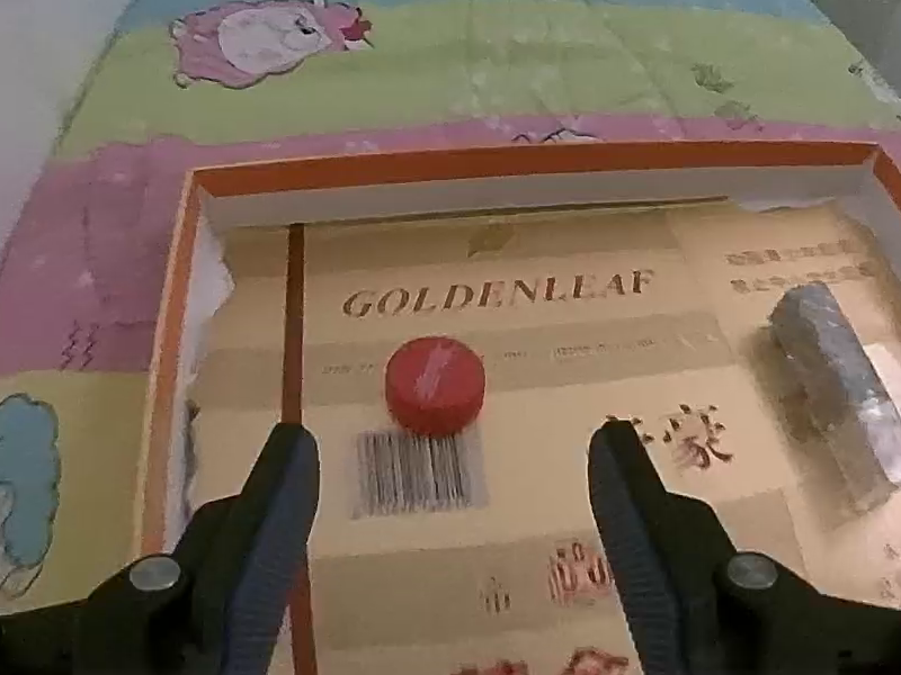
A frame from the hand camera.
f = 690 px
1. I need the long patterned box at (841, 396) at the red bottle cap at (434, 383). Do I move it left or right in the picture?
[1] right
[2] left
[2]
2. Looking at the picture, would you say the long patterned box at (841, 396) is left or right of the shallow orange-rimmed tray at (533, 161)?
[1] left
[2] right
[2]
3. Does the shallow orange-rimmed tray at (533, 161) need to move down or up in the image so that it reaches the red bottle cap at (434, 383)?
[1] down
[2] up
[1]
4. In this gripper camera view, is the red bottle cap at (434, 383) narrow enough to fit between fingers that open to 2 centimetres?
[1] No
[2] Yes
[1]
5. In the frame, which way do you look from the long patterned box at (841, 396) to find the shallow orange-rimmed tray at (533, 161): down or up?
[1] up
[2] down
[1]
